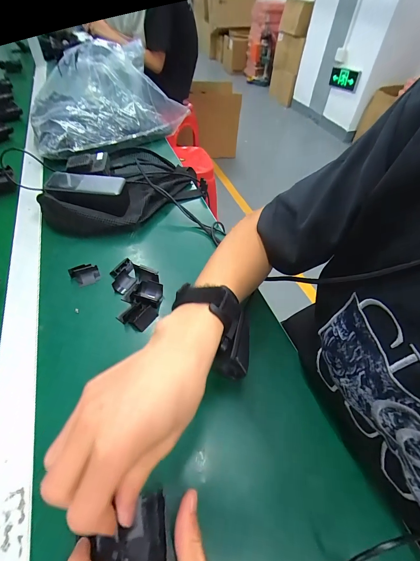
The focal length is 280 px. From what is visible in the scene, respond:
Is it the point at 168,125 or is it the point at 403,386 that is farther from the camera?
the point at 168,125

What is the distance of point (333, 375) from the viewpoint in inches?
10.06

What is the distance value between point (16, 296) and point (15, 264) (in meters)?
0.069

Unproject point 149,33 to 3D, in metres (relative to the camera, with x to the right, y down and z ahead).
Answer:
(-0.280, -1.148, 1.300)

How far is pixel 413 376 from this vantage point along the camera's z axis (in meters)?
0.181

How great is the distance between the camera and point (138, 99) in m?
0.698

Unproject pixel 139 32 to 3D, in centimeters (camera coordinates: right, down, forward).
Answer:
(-38.2, -134.5, 151.4)

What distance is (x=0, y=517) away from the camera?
0.769 ft

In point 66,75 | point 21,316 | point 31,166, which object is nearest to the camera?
point 21,316

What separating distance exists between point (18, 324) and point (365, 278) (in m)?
0.395

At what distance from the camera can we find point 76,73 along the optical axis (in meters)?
0.675

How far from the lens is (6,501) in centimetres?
24.2

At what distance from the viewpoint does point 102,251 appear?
0.477m

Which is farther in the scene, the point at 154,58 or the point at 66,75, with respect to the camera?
the point at 154,58

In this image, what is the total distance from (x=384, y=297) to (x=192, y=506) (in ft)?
0.684

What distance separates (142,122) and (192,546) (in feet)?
2.564

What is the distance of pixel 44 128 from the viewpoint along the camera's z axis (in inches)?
23.80

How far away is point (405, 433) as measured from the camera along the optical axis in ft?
0.657

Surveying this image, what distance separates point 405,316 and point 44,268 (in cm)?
45.1

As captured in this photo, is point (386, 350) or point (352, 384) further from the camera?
point (352, 384)

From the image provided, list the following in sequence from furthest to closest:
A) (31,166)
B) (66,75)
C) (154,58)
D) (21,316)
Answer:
(154,58) > (66,75) > (31,166) > (21,316)

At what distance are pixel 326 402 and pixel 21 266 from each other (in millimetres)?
459

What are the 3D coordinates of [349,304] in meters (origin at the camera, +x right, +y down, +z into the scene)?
(0.122, 0.021, 0.245)
